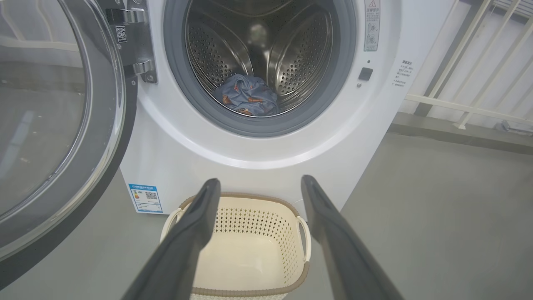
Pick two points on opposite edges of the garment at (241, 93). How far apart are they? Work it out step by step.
True span: about 16.0 cm
Edge pixels: (217, 88), (276, 101)
Span in the image = sqrt((276 - 217)^2 + (101 - 88)^2) = 60 px
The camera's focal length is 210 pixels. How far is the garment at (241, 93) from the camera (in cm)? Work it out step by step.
Distance = focal length * true span / span in the image = 210 * 16.0 / 60 = 56.0 cm
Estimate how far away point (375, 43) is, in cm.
35.9
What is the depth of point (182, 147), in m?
0.43
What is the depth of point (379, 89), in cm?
39.5
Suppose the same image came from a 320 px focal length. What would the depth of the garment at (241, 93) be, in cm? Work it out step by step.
Distance = focal length * true span / span in the image = 320 * 16.0 / 60 = 85.3 cm
